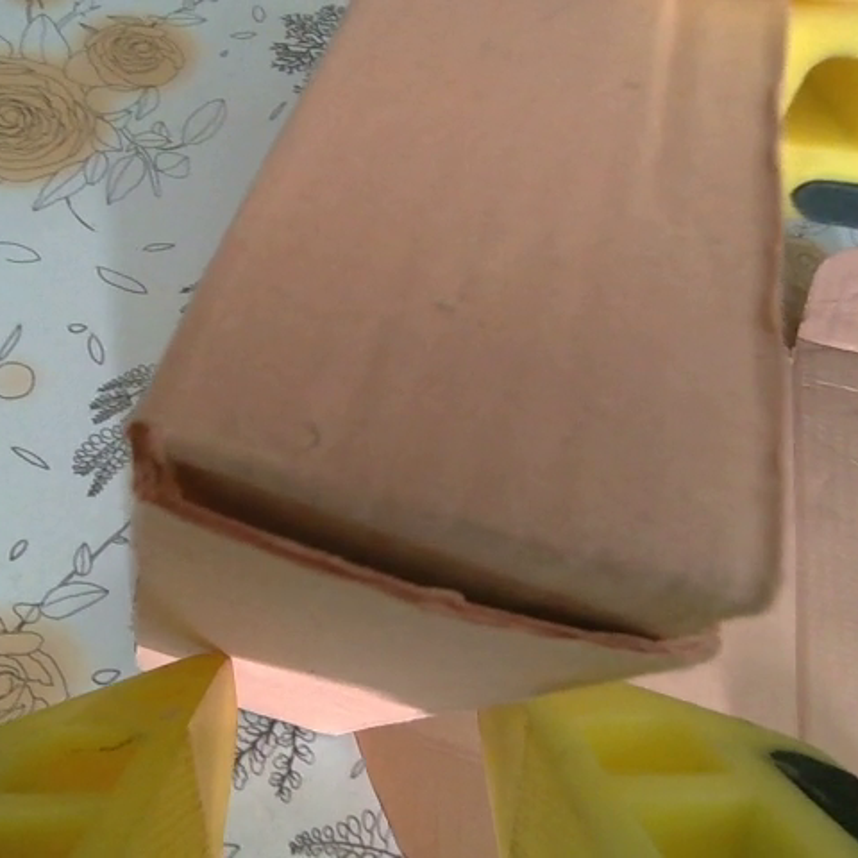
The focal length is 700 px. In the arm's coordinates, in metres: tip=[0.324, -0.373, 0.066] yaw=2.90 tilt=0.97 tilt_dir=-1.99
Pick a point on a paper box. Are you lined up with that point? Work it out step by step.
Paper box: pixel (487, 379)
Going straight down, the gripper lands at: (357, 684)
Error right in the image ≈ -0.006 m, ignoring height (the point only appears right of the landing spot because of the viewpoint)
Error up in the image ≈ 0.011 m
Image right, in the arm's axes = (cos(yaw), sin(yaw)) = (cos(2.90), sin(2.90)) = (-0.971, 0.239)
Image up, in the arm's axes = (-sin(yaw), cos(yaw)) = (-0.239, -0.971)
Move = error right · image right + error up · image up = -0.006 · (-0.971, 0.239) + 0.011 · (-0.239, -0.971) = (0.003, -0.012) m
New position = tip + move = (0.324, -0.373) + (0.003, -0.012) = (0.327, -0.385) m
Distance to move = √(0.003² + (-0.012)²) = 0.012 m
Lined up (within 0.02 m)? 0.012 < 0.02, so yes
